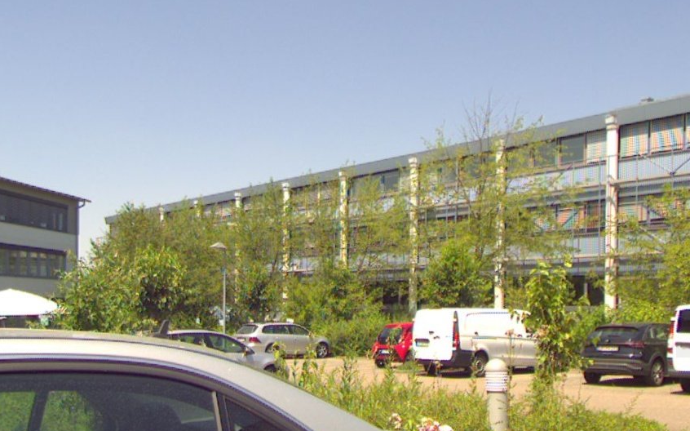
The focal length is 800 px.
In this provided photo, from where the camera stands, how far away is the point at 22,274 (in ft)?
163

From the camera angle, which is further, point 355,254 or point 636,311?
point 355,254

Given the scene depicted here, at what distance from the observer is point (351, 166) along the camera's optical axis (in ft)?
149

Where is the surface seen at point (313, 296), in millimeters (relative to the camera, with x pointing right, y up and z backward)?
(-1760, -4167, -42631)

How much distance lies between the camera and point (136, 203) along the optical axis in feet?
158

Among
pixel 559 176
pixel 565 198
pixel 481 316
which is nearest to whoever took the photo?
pixel 481 316

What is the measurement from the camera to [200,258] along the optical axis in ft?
163

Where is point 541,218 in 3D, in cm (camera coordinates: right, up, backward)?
(933, -29, -4135)

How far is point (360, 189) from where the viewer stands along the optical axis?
1784 inches

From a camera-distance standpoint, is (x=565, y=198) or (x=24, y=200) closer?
(x=565, y=198)

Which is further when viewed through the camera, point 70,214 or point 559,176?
point 70,214

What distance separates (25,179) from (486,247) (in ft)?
98.3

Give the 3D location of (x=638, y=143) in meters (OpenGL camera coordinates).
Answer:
(12.62, 2.87, -38.22)

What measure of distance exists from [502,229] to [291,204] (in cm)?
1278

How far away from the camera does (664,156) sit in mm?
37143

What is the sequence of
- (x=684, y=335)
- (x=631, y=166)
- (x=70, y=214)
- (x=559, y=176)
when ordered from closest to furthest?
(x=684, y=335), (x=631, y=166), (x=559, y=176), (x=70, y=214)

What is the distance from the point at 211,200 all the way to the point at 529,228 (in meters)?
25.9

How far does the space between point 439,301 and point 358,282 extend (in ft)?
71.0

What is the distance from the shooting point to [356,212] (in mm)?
44682

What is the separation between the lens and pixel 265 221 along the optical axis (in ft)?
149

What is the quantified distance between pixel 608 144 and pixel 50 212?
116ft

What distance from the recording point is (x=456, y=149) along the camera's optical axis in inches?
1459

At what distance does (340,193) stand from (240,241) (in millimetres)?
9736
